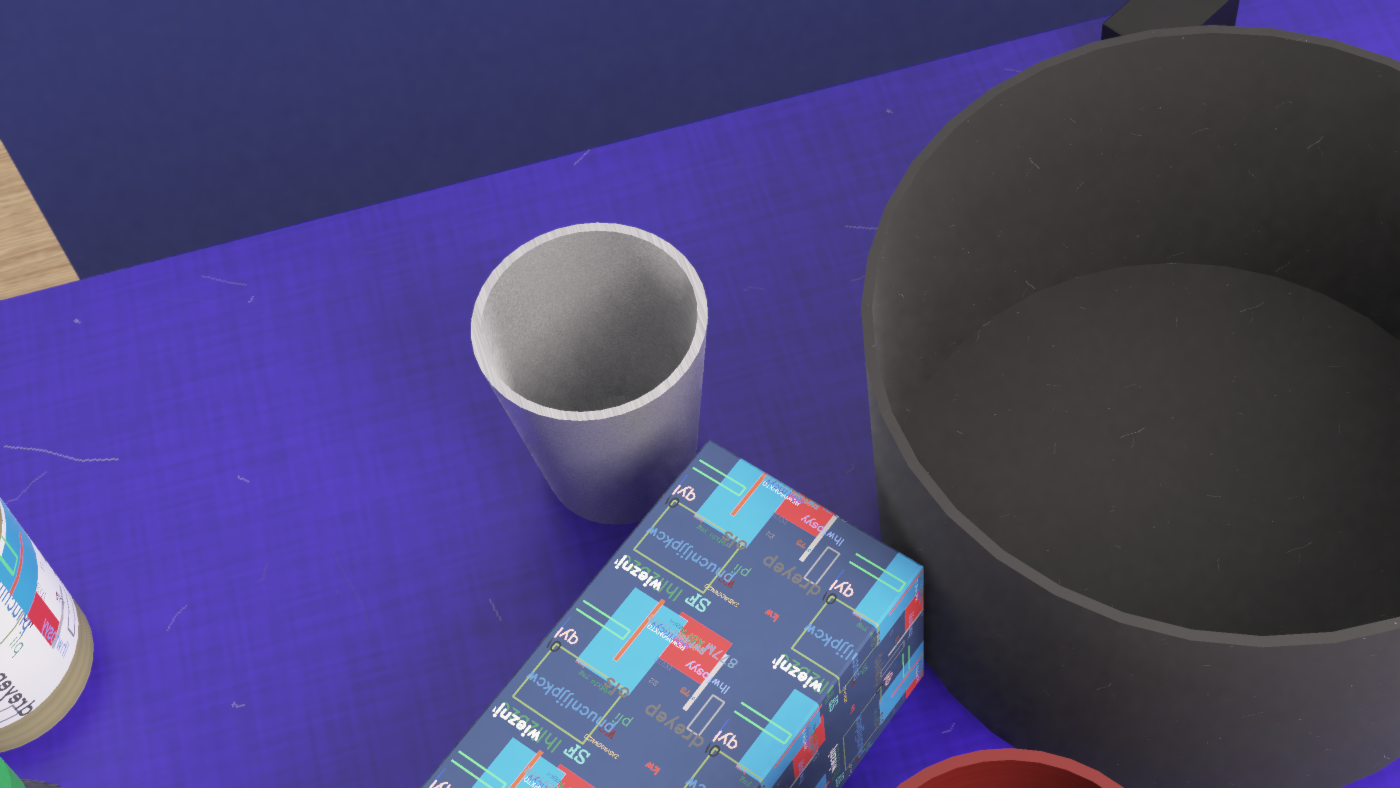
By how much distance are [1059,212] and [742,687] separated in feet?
0.67

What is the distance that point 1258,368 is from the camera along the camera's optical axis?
2.306ft

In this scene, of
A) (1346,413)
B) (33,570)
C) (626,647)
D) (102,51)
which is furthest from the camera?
(102,51)

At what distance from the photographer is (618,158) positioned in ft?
2.55

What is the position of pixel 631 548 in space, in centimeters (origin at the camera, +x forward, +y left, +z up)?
(60.9, 1.9, -4.3)

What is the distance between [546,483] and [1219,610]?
0.21m

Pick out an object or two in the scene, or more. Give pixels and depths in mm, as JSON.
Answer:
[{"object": "cup", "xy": [596, 354], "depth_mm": 701}]

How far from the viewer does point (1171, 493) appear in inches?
26.83

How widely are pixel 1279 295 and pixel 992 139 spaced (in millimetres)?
134

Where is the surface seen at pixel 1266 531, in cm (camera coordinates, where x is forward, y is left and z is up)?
(67.2, -17.4, -4.2)

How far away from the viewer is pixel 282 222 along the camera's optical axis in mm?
1242

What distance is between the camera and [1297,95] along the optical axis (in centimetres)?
64.9

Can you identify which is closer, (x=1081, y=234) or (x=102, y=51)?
(x=1081, y=234)

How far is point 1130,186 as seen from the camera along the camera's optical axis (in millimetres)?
693

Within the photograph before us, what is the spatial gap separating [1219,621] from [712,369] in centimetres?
18.4

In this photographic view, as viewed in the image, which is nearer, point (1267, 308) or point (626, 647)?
point (626, 647)

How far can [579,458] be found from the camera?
64.9cm

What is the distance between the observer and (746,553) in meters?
0.60
